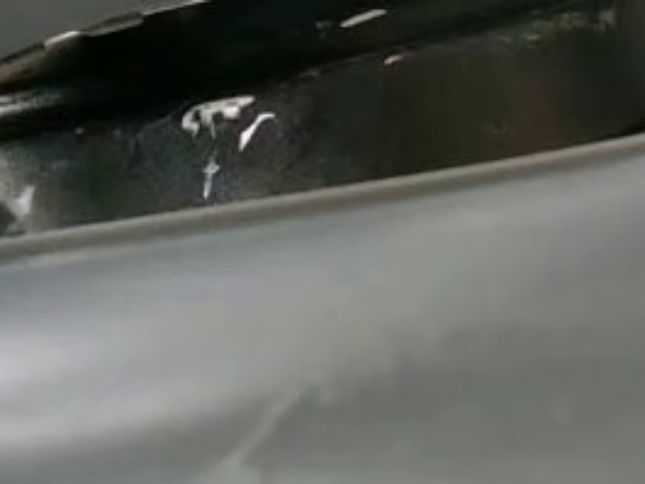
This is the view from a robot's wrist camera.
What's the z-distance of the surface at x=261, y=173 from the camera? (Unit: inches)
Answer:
That's 4.8 in.
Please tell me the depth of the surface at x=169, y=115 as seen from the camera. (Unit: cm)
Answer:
Close to 12.2 cm.
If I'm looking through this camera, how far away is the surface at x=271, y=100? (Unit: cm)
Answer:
Its depth is about 12.1 cm.
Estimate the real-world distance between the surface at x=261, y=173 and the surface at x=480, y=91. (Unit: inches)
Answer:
Just about 1.1 in.
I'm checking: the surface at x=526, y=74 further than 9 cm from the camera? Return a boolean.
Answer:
True
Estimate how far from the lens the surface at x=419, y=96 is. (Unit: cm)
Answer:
Roughly 12.4 cm.
